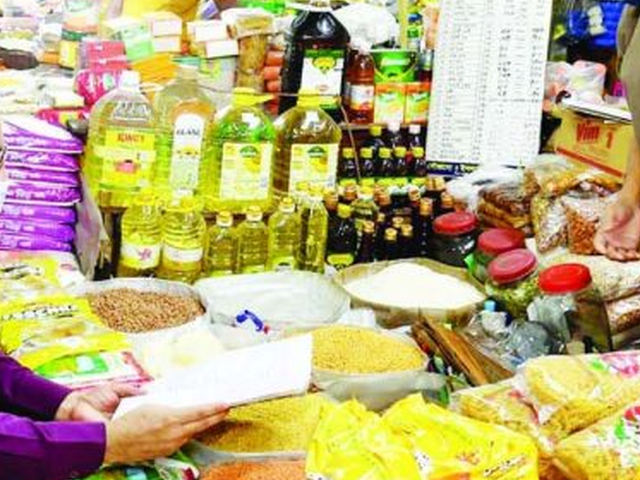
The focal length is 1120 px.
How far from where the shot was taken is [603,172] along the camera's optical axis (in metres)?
3.78

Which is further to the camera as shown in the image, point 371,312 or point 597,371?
point 371,312

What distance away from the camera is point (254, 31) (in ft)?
14.0

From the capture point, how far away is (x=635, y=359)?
6.03 ft

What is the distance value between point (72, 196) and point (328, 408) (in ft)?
6.99

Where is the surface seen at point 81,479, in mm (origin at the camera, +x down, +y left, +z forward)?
(414, 413, 1975)

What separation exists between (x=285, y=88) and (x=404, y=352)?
5.84 feet

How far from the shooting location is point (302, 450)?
2.19 meters

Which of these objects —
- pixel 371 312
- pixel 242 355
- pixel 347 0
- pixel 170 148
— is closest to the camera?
pixel 242 355

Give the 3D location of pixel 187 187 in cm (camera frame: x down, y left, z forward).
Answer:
(-17, 42, 355)

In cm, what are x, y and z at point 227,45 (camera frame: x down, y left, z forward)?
(-73, 35, 416)

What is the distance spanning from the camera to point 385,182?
4.06m

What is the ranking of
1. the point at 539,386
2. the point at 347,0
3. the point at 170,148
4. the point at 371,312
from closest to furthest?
the point at 539,386 → the point at 371,312 → the point at 170,148 → the point at 347,0

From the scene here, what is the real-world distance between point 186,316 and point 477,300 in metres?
0.84

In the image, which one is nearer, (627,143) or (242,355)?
(242,355)

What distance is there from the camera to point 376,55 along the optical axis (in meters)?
4.21

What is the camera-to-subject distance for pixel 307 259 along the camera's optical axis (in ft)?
12.4

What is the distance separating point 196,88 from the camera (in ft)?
13.0

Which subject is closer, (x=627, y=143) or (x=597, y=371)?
(x=597, y=371)

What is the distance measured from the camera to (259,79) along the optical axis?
4.20m

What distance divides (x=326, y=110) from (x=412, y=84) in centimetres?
37

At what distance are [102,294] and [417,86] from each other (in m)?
1.71

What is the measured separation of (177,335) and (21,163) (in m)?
1.12
